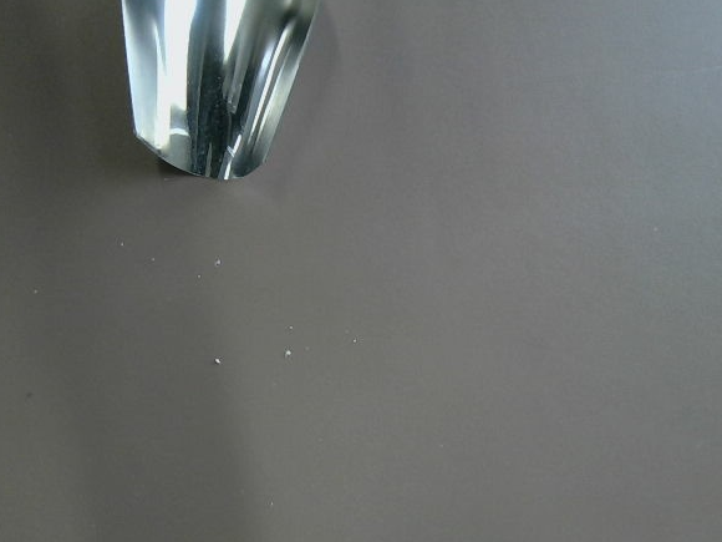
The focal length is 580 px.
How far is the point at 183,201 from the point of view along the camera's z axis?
12.55 inches

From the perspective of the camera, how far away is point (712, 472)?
0.337 metres

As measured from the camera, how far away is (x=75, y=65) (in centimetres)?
31.4

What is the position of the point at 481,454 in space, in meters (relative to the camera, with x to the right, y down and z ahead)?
(0.069, 0.106, 0.332)

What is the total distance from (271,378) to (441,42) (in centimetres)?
21.0

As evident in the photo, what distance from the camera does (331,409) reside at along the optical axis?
1.074 feet

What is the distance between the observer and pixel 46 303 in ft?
1.046

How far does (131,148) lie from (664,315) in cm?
31.6

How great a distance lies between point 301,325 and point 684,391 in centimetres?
22.6

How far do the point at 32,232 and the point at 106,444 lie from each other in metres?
0.124

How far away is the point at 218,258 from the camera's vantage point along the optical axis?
321 millimetres

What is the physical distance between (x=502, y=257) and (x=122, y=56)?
23.7 centimetres

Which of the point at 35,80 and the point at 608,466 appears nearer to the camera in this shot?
the point at 35,80

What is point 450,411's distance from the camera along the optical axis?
33.0 cm

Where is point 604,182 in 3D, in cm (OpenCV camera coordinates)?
(13.9, -5.0, 32.7)

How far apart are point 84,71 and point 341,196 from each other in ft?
0.508

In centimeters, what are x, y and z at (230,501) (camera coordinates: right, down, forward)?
(-7.4, 13.1, 32.8)

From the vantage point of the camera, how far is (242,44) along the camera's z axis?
291mm

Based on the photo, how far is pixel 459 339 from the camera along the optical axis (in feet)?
1.077
